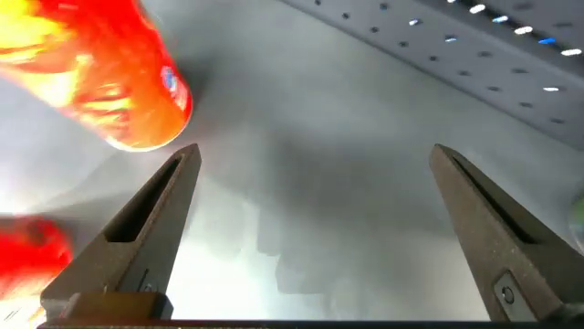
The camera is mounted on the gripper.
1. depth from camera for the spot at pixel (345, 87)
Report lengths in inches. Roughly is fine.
Measured from the camera, the spot at pixel (345, 87) is 9 in away.
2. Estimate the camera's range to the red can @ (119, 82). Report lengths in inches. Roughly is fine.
The red can @ (119, 82) sits 5 in from the camera.
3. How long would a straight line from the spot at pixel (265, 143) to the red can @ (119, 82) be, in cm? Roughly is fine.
Between the spot at pixel (265, 143) and the red can @ (119, 82), the distance is 10 cm.
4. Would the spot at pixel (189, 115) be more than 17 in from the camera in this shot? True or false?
false
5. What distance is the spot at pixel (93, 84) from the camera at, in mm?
The depth of the spot at pixel (93, 84) is 129 mm.
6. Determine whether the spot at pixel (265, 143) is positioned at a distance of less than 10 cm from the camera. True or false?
false
